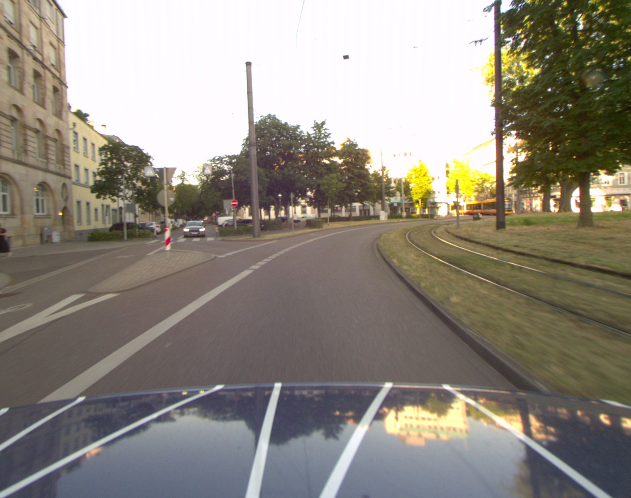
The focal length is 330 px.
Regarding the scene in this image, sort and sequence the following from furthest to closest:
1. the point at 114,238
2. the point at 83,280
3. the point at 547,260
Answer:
the point at 114,238, the point at 547,260, the point at 83,280

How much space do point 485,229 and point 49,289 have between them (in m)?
20.1

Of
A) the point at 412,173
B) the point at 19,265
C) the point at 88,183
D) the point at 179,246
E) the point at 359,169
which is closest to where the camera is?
the point at 19,265

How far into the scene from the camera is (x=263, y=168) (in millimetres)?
34013

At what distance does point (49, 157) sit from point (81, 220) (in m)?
8.19

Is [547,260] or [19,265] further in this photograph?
[19,265]

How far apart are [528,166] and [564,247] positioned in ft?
16.6

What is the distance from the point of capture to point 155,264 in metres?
10.7

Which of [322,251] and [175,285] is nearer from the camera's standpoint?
[175,285]

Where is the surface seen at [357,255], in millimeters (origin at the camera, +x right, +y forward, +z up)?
(1486, 12795, -217)

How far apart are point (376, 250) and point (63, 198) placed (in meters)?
26.7

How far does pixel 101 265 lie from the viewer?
11614 millimetres

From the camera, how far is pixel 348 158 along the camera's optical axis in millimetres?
44337

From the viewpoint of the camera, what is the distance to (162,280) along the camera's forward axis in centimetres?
795

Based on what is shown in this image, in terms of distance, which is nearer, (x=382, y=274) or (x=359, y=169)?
(x=382, y=274)

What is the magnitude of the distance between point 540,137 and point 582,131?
4.58 feet

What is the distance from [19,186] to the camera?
1853 centimetres

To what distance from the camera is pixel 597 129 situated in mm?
13351

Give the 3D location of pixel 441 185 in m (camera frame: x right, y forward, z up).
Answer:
(27.24, 75.63, 14.47)

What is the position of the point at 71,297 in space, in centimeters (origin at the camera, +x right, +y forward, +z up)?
(-530, 661, -106)

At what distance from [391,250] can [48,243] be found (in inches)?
982

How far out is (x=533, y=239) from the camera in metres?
13.1

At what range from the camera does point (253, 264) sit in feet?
35.0
